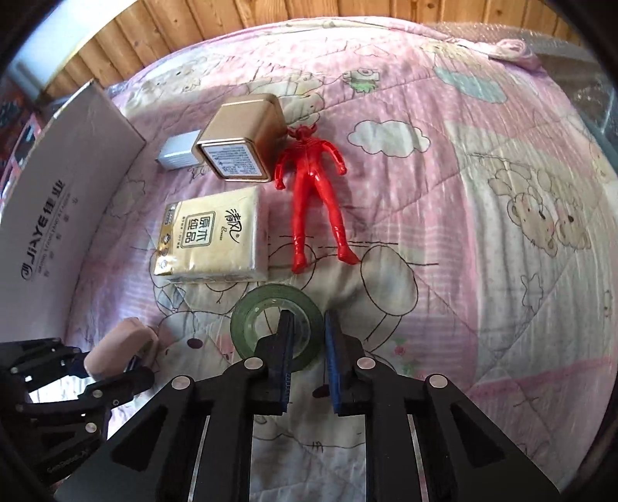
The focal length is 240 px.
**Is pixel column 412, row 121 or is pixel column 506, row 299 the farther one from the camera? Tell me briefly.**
Looks like pixel column 412, row 121.

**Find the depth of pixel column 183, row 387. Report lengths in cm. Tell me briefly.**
Roughly 6.2 cm.

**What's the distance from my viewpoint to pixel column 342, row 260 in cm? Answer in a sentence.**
Pixel column 342, row 260 sits about 13.0 cm away.

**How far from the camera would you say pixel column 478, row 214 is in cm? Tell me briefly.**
About 13.3 cm.

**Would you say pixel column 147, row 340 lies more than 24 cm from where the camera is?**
no

